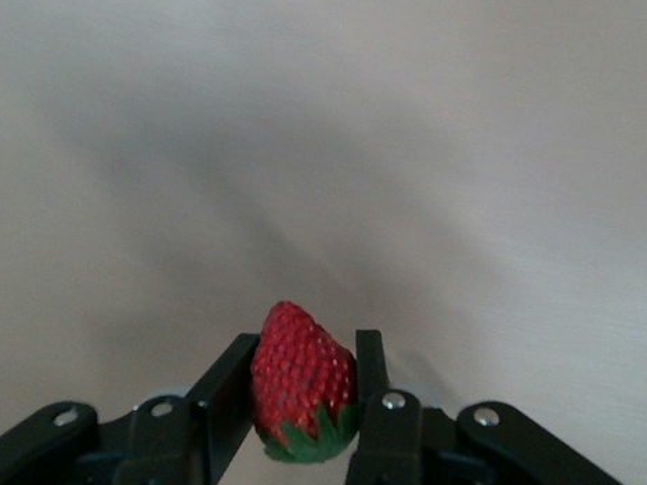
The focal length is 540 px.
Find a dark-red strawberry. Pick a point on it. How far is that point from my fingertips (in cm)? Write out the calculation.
Where the fingertips would meet: pixel (305, 358), depth: about 16.4 cm
Dark-red strawberry: pixel (297, 382), depth: about 12.8 cm
Forward = object depth - fingertip depth = 12.8 - 16.4 = -3.6 cm
Right of the fingertips: about 0.1 cm
Down from the fingertips: about -0.7 cm
Distance = sqrt(forward^2 + right^2 + down^2) = sqrt((-3.6)^2 + 0.1^2 + (-0.7)^2) = 3.7 cm
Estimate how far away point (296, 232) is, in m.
0.187
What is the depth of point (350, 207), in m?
0.185
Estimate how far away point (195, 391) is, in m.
0.125
